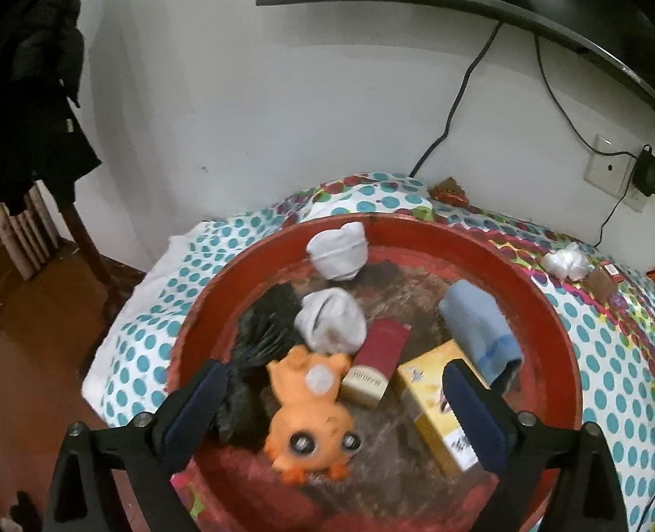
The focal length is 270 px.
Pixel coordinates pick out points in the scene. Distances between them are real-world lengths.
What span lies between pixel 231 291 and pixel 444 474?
9.08 inches

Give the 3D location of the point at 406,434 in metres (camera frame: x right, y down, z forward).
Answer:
(0.055, 0.118, 0.159)

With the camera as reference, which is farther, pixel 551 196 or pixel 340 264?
pixel 551 196

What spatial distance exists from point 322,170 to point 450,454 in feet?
1.50

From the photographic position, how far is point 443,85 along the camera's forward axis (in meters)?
0.31

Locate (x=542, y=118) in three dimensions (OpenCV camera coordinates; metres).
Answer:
(0.314, -0.227, 0.266)

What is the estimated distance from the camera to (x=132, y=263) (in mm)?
1036

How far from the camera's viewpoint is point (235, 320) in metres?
0.24

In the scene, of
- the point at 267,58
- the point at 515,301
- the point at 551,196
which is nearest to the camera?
the point at 515,301

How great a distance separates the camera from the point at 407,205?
34.5 centimetres

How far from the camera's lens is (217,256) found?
21.04 inches

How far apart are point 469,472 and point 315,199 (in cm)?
36.1

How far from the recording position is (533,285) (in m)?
0.21

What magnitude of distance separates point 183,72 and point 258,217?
0.37m

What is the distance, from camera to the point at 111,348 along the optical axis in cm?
34.4

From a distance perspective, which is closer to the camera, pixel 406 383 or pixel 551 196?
pixel 406 383

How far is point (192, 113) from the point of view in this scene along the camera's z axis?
18.37 inches

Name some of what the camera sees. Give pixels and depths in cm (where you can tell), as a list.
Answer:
- round red tray (548, 333): 18.5 cm
- light blue folded cloth (481, 328): 16.8 cm
- polka-dot cloth (618, 382)
- orange toy animal (310, 420): 13.0 cm
- yellow box (437, 400): 14.9 cm
